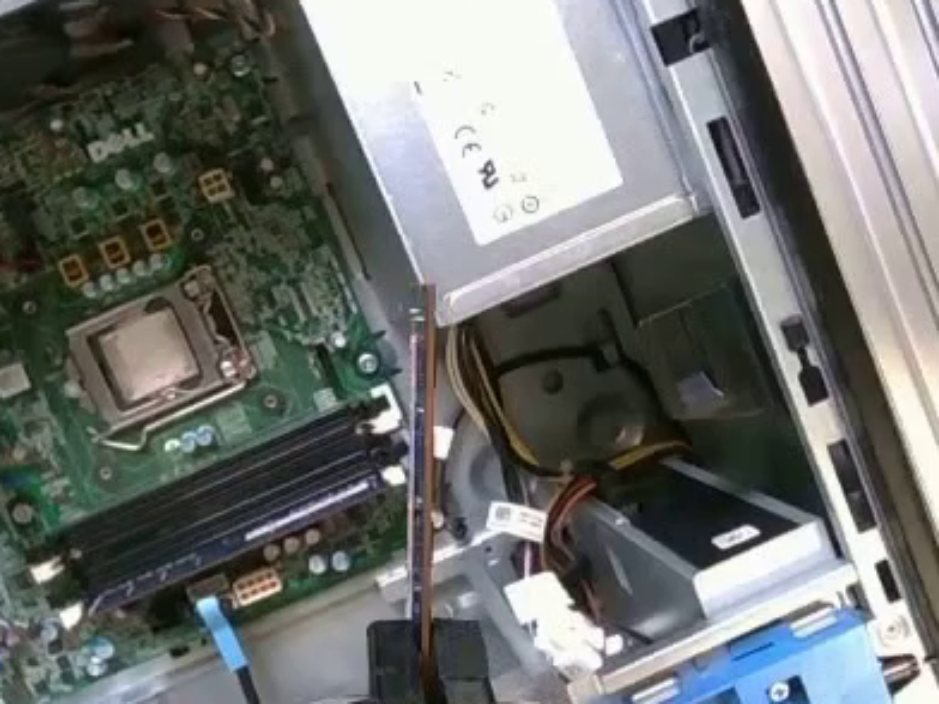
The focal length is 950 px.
How far does the camera sit from the processor socket at (159,357), in inches? No need to be exact. Just the number. -> 15
With the gripper opened to 2 inches, will the processor socket at (159,357) fit between the fingers? (yes/no) -> no
Give me the depth of the blue drive bracket at (808,698). [inches] No need to be exact. Just the number. -> 10
